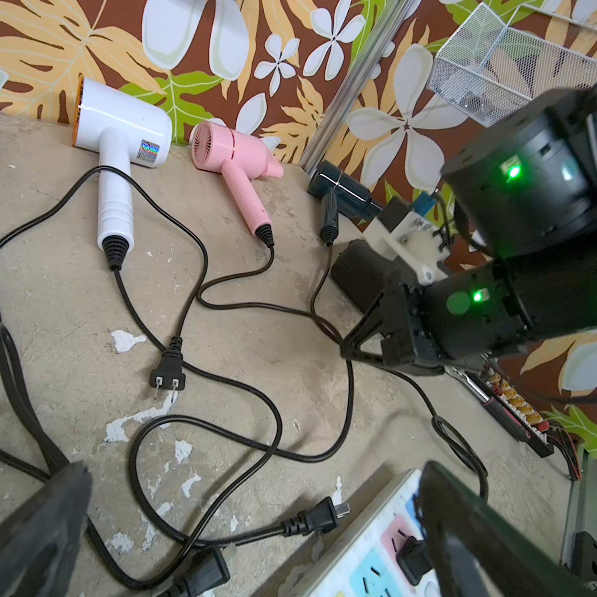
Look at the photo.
Lining up the fingers on the loose plug near (317, 520) means moving them 4 cm right and 16 cm down.
